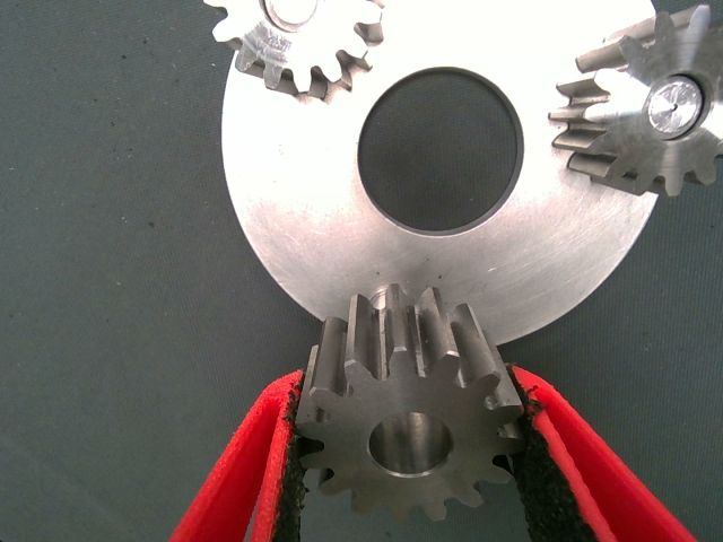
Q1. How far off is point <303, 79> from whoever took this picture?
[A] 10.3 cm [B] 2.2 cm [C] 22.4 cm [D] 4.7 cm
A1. A

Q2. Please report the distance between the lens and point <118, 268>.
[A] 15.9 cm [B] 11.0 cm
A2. A

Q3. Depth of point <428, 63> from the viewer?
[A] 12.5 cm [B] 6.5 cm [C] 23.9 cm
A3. A

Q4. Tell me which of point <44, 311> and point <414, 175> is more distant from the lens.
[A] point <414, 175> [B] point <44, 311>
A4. B

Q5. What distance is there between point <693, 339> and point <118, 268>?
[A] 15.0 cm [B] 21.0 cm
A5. B

